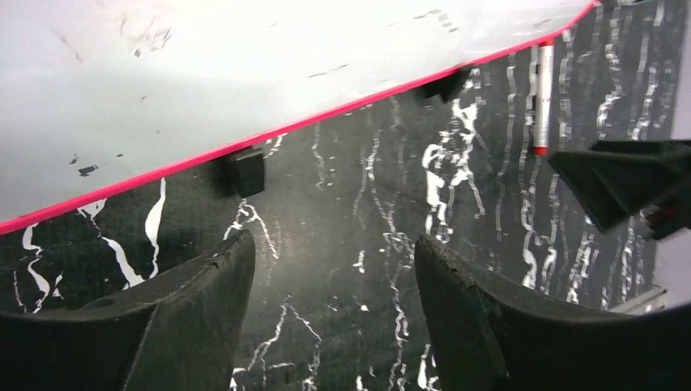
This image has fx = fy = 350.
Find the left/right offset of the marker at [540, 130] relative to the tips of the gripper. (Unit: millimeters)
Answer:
My estimate is 199 mm to the right.
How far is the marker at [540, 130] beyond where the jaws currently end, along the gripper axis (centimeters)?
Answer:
18.7 cm in the pointing direction.
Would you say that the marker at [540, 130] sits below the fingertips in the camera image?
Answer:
No.
